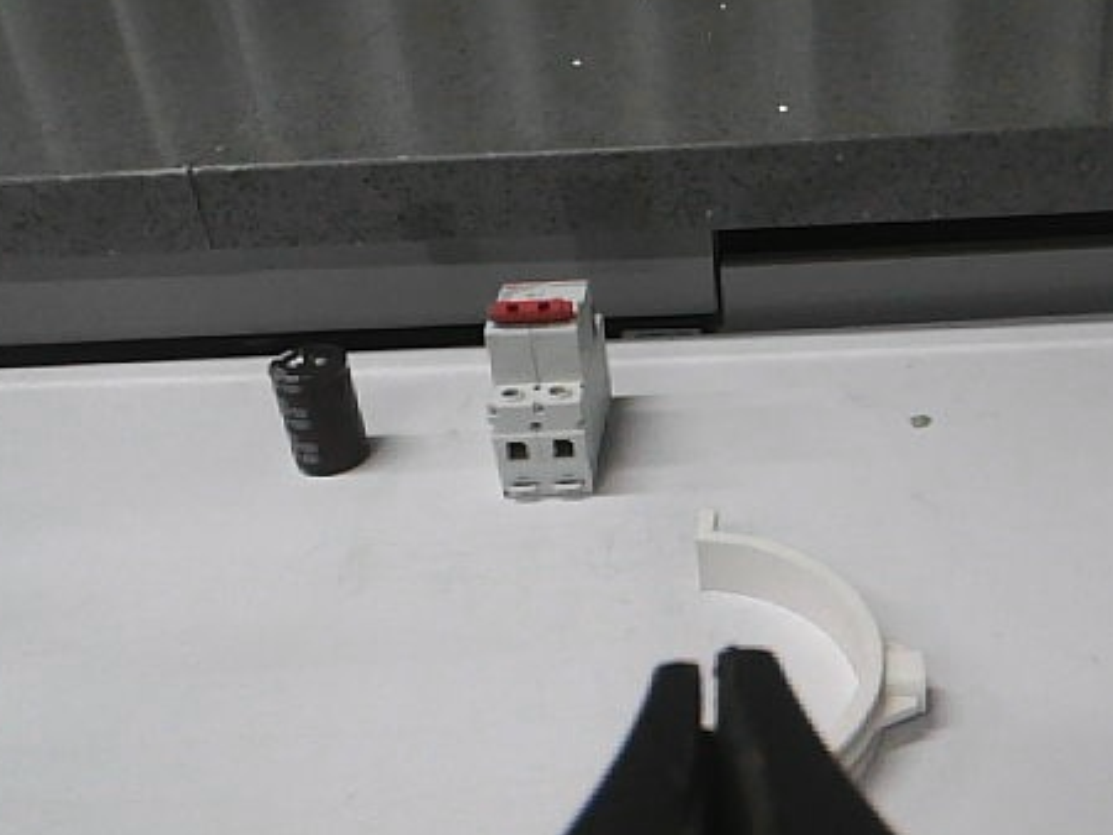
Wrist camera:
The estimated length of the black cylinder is 5.2 cm.
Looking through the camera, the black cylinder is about 47.1 cm away.
